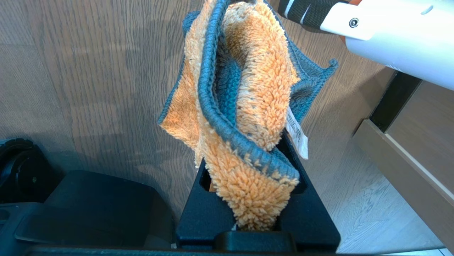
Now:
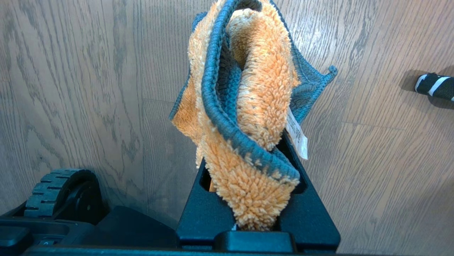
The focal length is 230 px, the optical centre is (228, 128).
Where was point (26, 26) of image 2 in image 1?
out of view
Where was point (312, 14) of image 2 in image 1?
out of view
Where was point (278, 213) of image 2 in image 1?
on the gripper
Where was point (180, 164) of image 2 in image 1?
[33, 120]
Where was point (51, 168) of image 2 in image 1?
out of view
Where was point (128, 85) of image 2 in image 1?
out of view
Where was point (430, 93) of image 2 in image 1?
[285, 15]
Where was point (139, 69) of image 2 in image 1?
out of view
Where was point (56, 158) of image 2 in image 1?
out of view
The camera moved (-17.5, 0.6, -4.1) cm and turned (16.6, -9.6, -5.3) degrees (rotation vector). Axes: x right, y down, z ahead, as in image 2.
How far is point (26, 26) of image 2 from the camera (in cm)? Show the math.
Same point in image 1: out of view, so can't triangulate
Depth ≈ 39.7 cm
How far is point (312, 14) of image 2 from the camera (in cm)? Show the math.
Same point in image 1: out of view, so can't triangulate
Depth ≈ 36.5 cm
